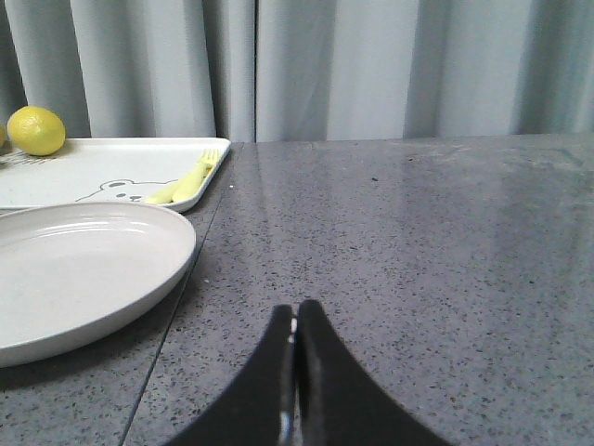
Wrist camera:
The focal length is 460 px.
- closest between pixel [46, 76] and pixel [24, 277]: pixel [24, 277]
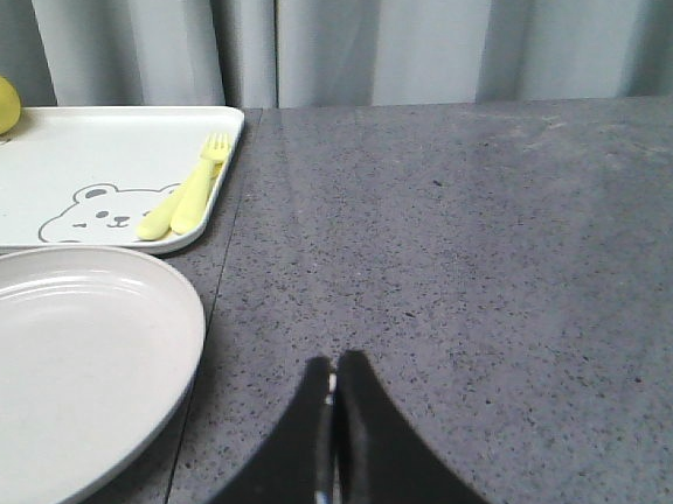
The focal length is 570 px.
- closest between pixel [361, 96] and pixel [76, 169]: pixel [76, 169]
